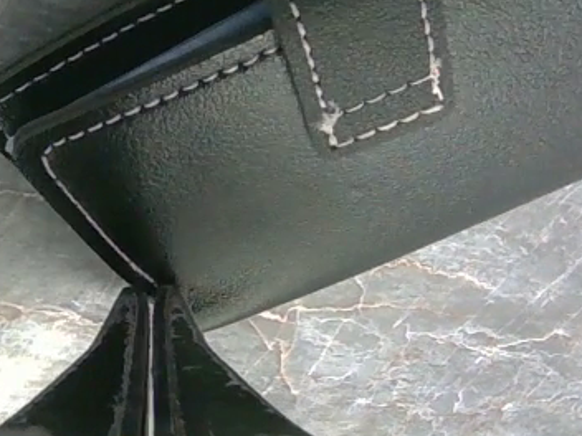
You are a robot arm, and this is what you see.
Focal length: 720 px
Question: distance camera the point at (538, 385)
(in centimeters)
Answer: 25.4 cm

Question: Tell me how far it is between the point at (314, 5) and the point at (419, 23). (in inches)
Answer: 0.6 in

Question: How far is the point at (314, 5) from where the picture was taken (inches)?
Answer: 3.8 in

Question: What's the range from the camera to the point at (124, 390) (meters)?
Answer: 0.088 m

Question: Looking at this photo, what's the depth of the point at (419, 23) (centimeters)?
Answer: 10.2 cm

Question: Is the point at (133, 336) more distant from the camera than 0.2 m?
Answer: no

